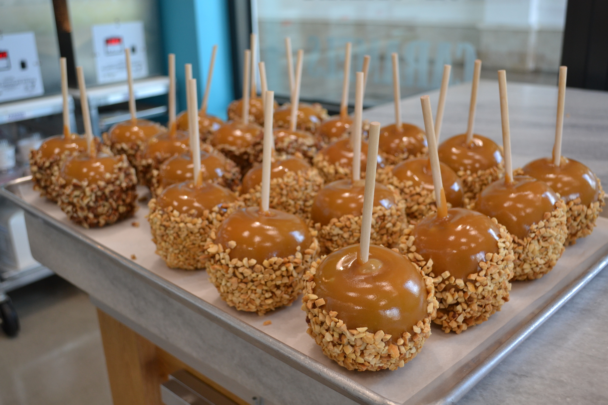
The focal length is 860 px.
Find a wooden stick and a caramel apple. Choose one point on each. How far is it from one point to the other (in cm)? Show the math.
Wooden stick: at (368, 191), depth ≈ 57.6 cm
Caramel apple: at (466, 265), depth ≈ 62.0 cm
Offset across the image ≈ 9.1 cm
Depth offset = 62.0 - 57.6 = 4.4 cm
Distance = sqrt(offset across the image^2 + depth offset^2) = sqrt(9.1^2 + 4.4^2) = 10.1 cm
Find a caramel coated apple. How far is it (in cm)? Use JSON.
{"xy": [372, 289], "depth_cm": 57.7}
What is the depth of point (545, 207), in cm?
67.9
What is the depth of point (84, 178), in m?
0.805
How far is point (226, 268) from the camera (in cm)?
64.8
